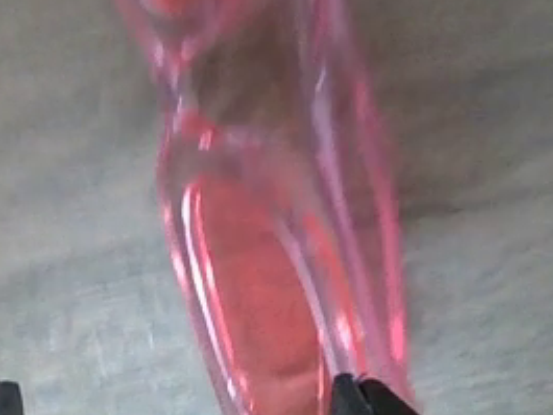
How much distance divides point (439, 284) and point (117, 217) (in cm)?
5.6

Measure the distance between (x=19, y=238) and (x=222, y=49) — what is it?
0.169 feet

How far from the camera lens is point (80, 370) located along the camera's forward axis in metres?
0.154

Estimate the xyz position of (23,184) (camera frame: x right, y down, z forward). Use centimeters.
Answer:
(-4.6, -0.4, 14.3)

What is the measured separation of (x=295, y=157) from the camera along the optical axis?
0.138 m

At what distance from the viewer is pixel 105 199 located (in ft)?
0.469

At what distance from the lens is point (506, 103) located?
0.439ft

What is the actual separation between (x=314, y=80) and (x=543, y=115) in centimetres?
3.6

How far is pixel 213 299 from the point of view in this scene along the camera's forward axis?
5.81 inches

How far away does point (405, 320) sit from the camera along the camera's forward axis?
147 millimetres

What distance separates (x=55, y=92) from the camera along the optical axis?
0.137 metres

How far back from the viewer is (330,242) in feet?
0.468

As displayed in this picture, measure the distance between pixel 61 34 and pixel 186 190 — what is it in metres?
0.035

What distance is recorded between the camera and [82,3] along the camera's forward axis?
0.433 feet

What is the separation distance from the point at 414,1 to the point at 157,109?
0.045 meters

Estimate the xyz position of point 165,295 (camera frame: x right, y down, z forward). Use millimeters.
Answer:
(-20, 16, 148)

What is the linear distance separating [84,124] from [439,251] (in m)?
0.064

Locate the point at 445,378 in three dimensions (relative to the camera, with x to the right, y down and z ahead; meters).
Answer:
(0.029, 0.029, 0.150)
